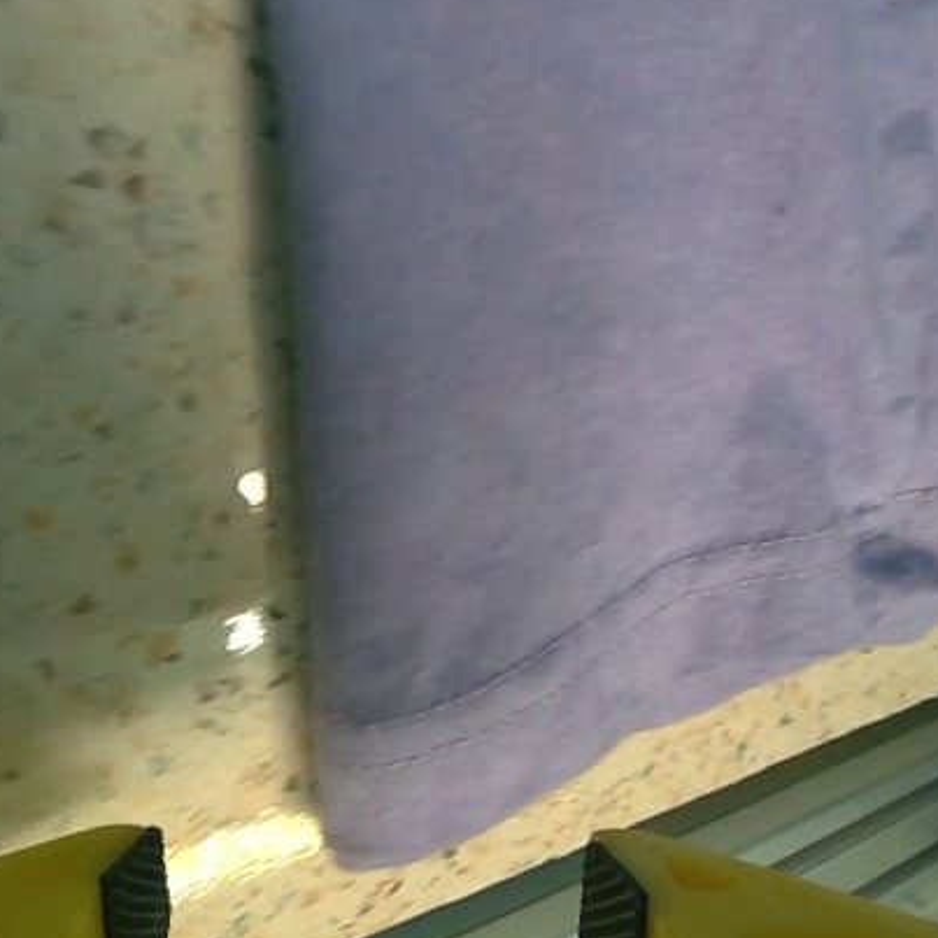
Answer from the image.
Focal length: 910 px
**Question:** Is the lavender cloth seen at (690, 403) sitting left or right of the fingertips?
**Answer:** For the lavender cloth seen at (690, 403), it's right.

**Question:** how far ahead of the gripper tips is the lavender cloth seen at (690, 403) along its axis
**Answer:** 0.058 meters or so.

